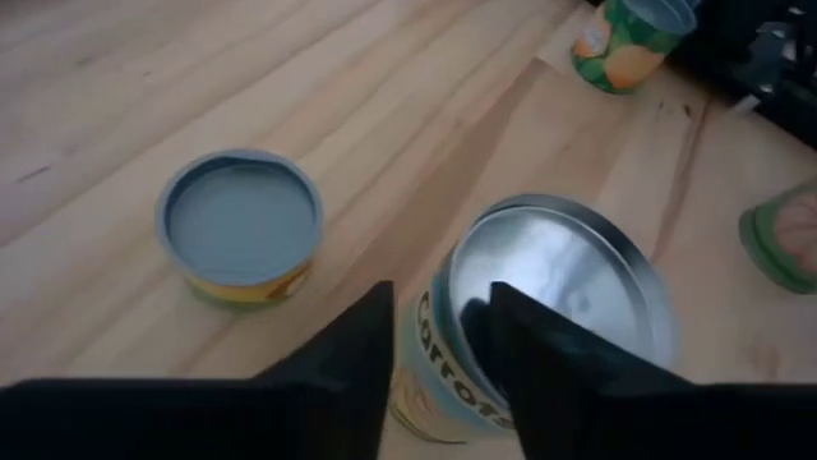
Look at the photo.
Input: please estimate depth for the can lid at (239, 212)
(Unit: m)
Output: 0.168 m.
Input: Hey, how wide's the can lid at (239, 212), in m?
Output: 0.061 m.
